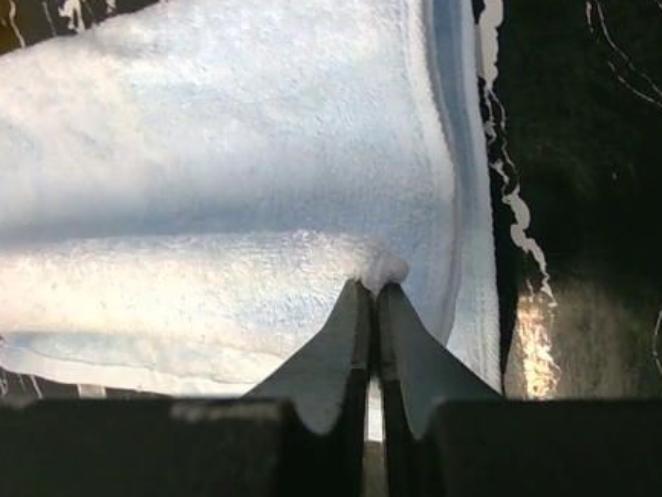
depth from camera for the towel at <193, 152>
Options: 0.997 m | 0.240 m | 0.490 m | 2.032 m
-> 0.240 m
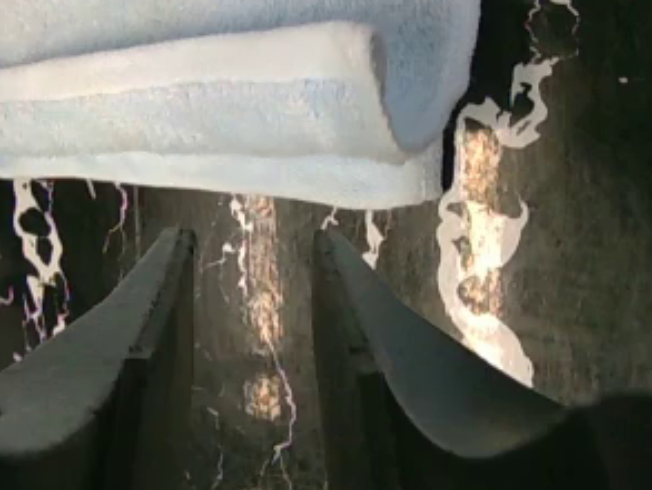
depth from camera for pixel <506, 181>
Options: 0.106 m | 0.053 m | 0.213 m | 0.026 m
-> 0.213 m
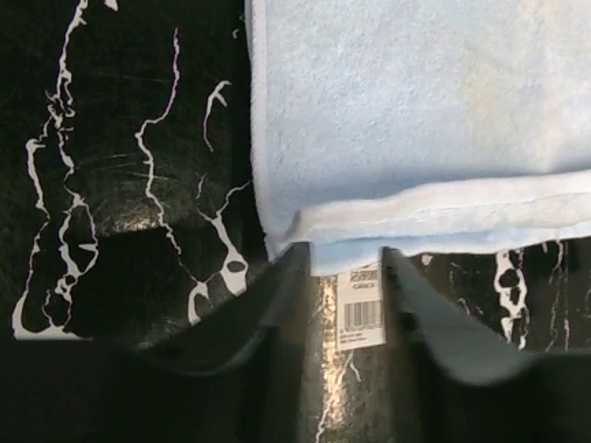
depth from camera for the towel at <460, 40>
Options: 0.467 m | 0.258 m | 0.846 m
-> 0.258 m
